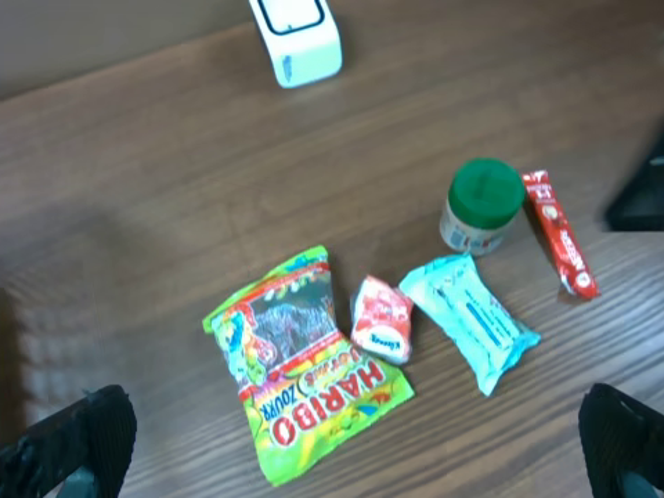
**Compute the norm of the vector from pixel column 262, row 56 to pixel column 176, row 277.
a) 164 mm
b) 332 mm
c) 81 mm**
b) 332 mm

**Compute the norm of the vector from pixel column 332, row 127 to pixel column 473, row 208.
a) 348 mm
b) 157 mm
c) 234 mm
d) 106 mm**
c) 234 mm

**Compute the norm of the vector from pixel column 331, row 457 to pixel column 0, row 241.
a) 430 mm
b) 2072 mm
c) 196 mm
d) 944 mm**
a) 430 mm

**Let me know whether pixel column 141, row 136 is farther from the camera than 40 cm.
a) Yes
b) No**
a) Yes

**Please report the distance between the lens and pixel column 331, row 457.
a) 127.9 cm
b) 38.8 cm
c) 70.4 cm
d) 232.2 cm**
b) 38.8 cm

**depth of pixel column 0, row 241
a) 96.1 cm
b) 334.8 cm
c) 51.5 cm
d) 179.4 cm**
c) 51.5 cm

